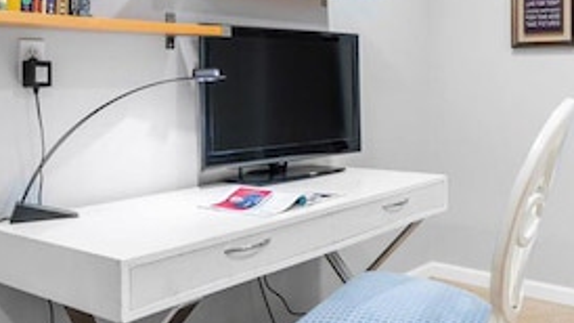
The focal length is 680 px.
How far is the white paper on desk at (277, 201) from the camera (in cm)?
198.5
